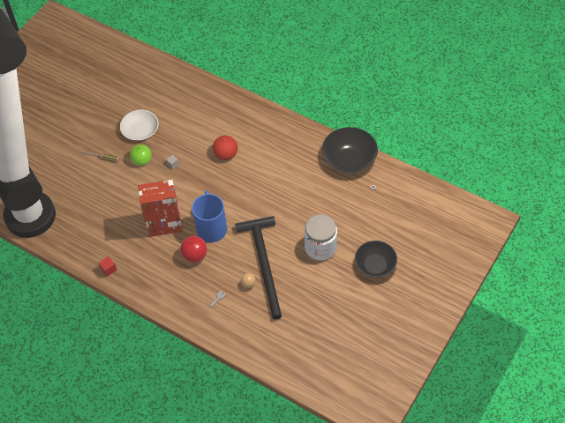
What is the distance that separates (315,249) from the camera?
2684 mm

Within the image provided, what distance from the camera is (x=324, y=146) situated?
113.68 inches

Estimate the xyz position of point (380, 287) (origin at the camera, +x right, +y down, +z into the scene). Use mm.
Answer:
(261, 204, 2681)

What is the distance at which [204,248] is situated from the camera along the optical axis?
106.50 inches

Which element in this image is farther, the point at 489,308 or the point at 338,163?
the point at 489,308

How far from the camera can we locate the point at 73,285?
3.54 m

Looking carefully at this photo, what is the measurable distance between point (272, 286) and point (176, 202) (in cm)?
34.2

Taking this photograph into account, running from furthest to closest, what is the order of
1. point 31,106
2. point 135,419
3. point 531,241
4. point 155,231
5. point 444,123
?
1. point 444,123
2. point 531,241
3. point 135,419
4. point 31,106
5. point 155,231

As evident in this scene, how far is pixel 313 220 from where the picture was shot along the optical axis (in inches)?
105.38

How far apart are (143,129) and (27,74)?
44.4 cm

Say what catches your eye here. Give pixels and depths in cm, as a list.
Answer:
- block [108,266]: 270.6 cm
- bowl [139,125]: 300.3 cm

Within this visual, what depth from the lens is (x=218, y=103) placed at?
304.5 centimetres

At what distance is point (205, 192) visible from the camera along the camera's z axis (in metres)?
2.75

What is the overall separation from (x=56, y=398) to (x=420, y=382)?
1.36m

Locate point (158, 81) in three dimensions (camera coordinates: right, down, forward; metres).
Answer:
(-0.384, -0.403, 3.100)

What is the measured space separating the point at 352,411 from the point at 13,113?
1111 millimetres

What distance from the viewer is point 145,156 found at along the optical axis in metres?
2.89

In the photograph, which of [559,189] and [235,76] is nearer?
[559,189]
